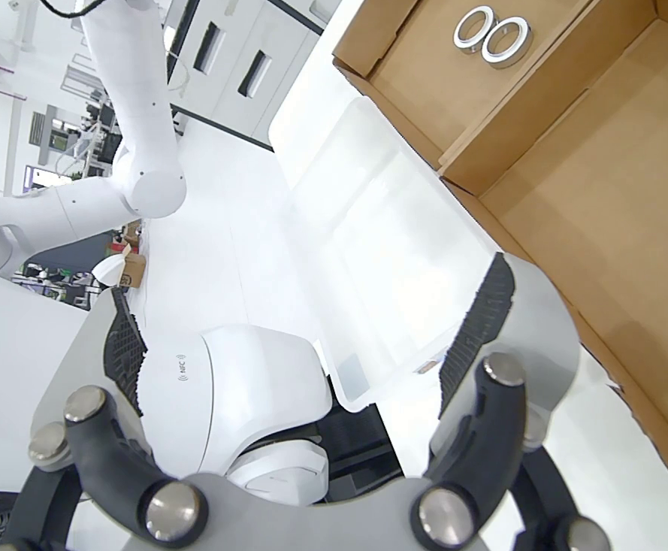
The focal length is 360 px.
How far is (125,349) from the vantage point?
9.8cm

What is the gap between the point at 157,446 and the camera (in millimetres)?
402

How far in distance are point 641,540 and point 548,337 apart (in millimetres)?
281

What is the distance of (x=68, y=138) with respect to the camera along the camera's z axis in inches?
214.13

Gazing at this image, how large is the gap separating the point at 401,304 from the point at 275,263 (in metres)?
1.784

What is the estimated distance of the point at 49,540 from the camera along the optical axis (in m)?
0.061

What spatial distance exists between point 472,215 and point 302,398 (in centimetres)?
36.0

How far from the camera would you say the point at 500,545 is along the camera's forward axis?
0.305 meters

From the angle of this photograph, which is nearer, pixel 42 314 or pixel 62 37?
pixel 42 314

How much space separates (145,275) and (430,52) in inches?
194.53

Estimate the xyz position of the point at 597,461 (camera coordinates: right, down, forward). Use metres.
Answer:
(0.196, 0.139, 0.268)

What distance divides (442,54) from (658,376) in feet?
1.371

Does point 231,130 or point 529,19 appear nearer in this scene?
point 529,19

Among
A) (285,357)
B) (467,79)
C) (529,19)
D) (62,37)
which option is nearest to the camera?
(529,19)

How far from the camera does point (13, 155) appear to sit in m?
5.240

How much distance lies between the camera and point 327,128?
643mm

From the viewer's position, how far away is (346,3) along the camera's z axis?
654 millimetres

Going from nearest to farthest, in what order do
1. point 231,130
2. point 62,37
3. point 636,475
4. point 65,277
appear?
1. point 636,475
2. point 231,130
3. point 65,277
4. point 62,37

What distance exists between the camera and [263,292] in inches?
87.31

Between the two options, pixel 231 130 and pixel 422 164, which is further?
pixel 231 130

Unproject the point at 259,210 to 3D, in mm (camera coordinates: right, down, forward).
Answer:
(-538, -450, 2458)

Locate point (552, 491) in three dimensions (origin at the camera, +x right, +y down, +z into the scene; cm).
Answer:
(4.6, 4.5, 7.6)

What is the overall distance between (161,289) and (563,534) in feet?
14.177
